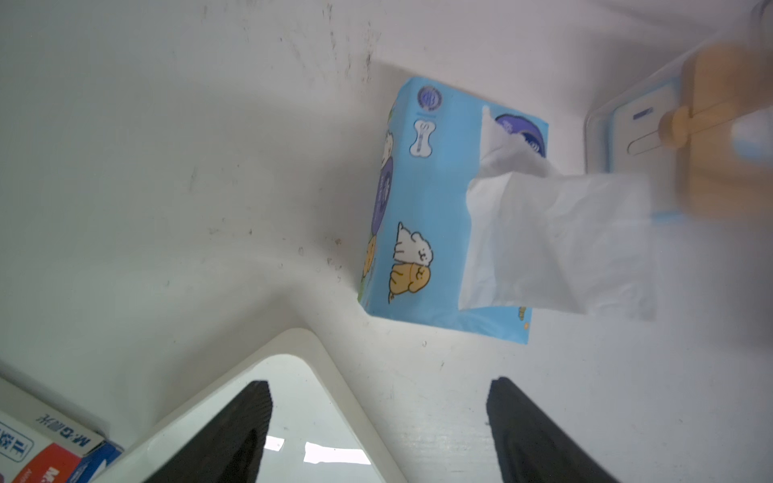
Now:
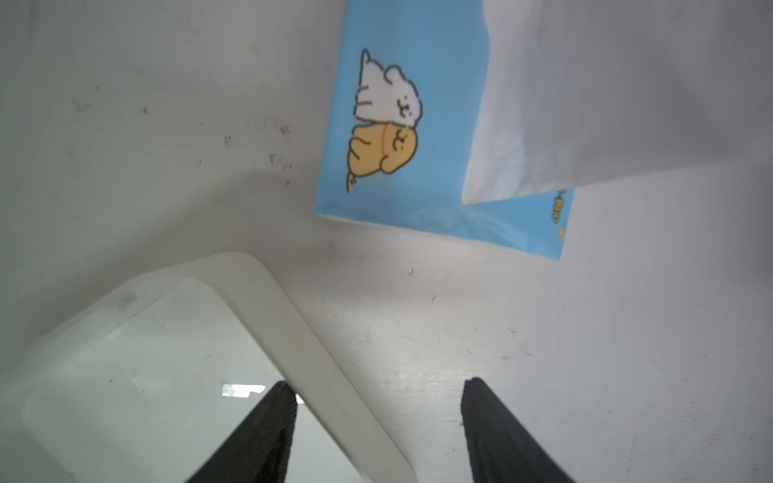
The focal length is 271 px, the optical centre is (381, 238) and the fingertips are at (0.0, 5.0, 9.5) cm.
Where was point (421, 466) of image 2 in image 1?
out of view
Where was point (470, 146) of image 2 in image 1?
[462, 275]
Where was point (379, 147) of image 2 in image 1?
[408, 277]
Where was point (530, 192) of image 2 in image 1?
[500, 304]
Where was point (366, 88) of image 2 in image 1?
[400, 243]
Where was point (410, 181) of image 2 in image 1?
[427, 298]
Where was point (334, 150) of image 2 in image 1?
[380, 277]
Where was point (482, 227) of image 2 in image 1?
[472, 323]
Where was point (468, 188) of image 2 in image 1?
[462, 299]
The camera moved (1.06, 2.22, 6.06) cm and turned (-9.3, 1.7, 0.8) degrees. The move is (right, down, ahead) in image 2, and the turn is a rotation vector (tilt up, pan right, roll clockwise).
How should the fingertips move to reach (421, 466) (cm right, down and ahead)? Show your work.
Match in image 1: out of view, so can't triangulate
Estimated depth ≈ 16.5 cm
Right of the camera ≈ 2.5 cm
Down from the camera ≈ 13.1 cm
From the fingertips = (right, down, depth) − fingertips = (2.5, 13.1, 16.5) − (0.0, 5.0, 9.5) = (2.5, 8.1, 7.0) cm
Would the fingertips close on that exact spot? no
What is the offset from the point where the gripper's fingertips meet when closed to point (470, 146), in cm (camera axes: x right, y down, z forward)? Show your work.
Match in image 1: (462, 275)
Lens distortion: small, but non-square pixels can throw off triangulation
Estimated depth ≈ 8.7 cm
Right of the camera ≈ 2.9 cm
Down from the camera ≈ -2.7 cm
From the fingertips = (right, down, depth) − fingertips = (2.9, -2.7, 8.7) − (0.0, 5.0, 9.5) = (2.9, -7.7, -0.8) cm
Would the fingertips close on that exact spot? no
